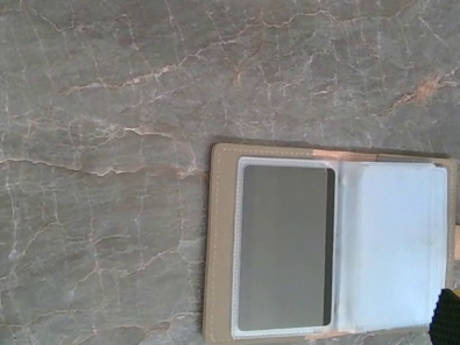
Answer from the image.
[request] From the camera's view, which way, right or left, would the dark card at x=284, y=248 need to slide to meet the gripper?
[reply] left
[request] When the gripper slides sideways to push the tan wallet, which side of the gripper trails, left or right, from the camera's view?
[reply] left
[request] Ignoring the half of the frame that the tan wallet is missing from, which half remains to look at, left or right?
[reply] right
